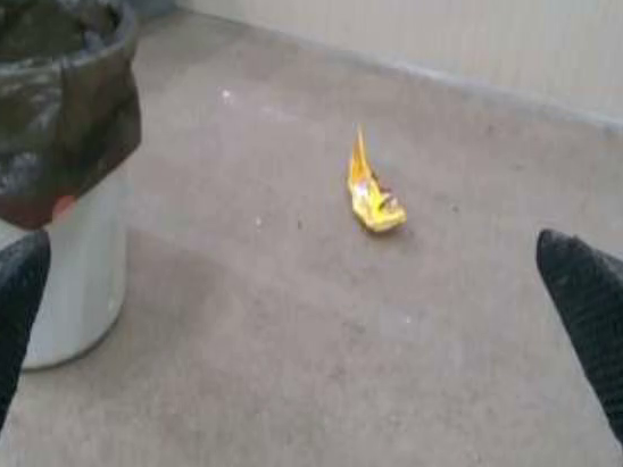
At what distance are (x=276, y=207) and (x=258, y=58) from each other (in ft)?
2.015

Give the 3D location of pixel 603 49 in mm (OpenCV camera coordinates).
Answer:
(660, -316, 1357)

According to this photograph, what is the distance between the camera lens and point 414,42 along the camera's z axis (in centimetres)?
150.3

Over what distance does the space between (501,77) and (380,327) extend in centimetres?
89.7

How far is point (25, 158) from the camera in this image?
18.33 inches

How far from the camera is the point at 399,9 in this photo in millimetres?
1487

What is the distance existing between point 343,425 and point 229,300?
209mm

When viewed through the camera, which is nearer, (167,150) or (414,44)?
(167,150)

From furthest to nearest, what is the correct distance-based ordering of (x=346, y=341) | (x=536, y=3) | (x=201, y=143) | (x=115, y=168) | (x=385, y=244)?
(x=536, y=3), (x=201, y=143), (x=385, y=244), (x=346, y=341), (x=115, y=168)

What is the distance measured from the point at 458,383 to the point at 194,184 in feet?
1.619

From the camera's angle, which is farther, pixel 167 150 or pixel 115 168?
pixel 167 150

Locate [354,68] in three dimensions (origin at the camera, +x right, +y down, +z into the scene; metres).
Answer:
(0.108, -0.327, 1.500)

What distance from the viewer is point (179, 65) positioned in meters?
1.354

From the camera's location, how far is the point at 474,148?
1217 mm

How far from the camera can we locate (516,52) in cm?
142.7

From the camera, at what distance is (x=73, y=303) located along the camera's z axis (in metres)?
0.583

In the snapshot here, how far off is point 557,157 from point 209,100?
2.434 ft

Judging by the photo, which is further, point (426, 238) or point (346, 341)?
point (426, 238)

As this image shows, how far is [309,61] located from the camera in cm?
148.8

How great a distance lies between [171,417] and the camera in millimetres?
575

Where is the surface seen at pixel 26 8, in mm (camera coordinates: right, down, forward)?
(-344, -205, 638)

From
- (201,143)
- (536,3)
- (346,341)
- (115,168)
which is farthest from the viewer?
(536,3)

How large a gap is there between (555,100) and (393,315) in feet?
2.890
